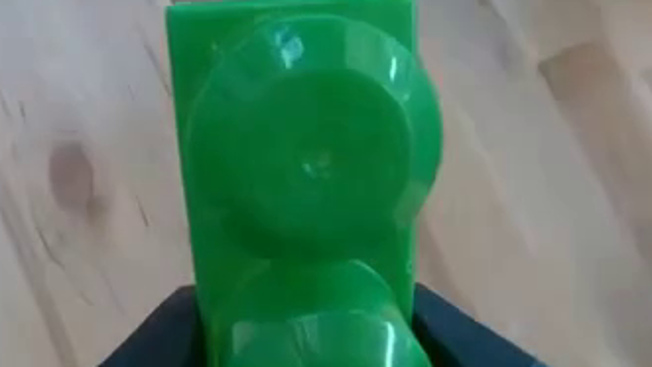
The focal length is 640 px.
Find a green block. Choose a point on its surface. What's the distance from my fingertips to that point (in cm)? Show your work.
Where the fingertips would meet: at (294, 314), depth ≈ 10.9 cm
Green block: at (308, 117), depth ≈ 7.4 cm
Ahead = object depth − fingertip depth = 7.4 − 10.9 = -3.5 cm
Right of the fingertips ≈ -0.2 cm
Down from the fingertips ≈ -2.9 cm
Distance = √(ahead² + right² + down²) = √((-3.5)² + (-0.2)² + (-2.9)²) = 4.5 cm
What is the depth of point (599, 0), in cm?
28.8
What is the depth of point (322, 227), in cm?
7.7
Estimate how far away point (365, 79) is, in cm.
7.3
